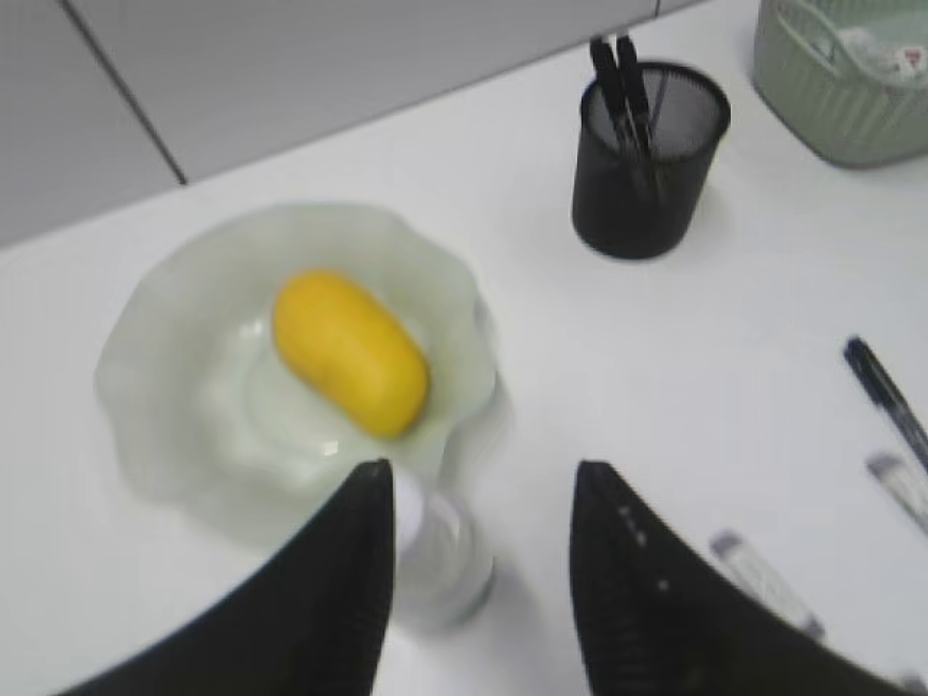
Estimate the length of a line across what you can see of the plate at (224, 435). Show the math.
True size ≈ 19.9 cm
Edge pixels: (115, 436), (477, 292)
Size in the image = √((477 - 115)² + (436 - 292)²) = 390 px
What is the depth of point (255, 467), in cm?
40.1
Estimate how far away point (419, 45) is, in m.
0.49
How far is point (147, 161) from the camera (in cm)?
48.0
